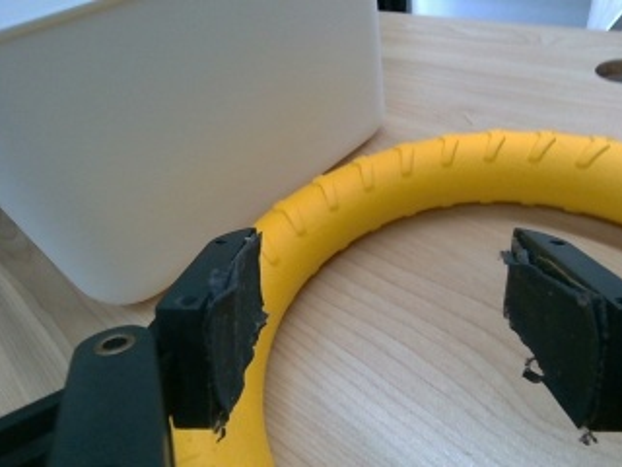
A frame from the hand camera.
The estimated depth of pixel column 39, row 232 from the camera is 20.2cm.
From the viewpoint of this photo, pixel column 436, row 292 is 21.2cm away.
Measured from the camera, pixel column 12, row 251 is 32.0cm away.
Along the camera's viewing axis, pixel column 300, row 294 is 23.1cm out.
The estimated depth of pixel column 422, row 413 from the camera is 17.1cm.
The z-distance from the camera to pixel column 609, row 263 is 20.0cm.
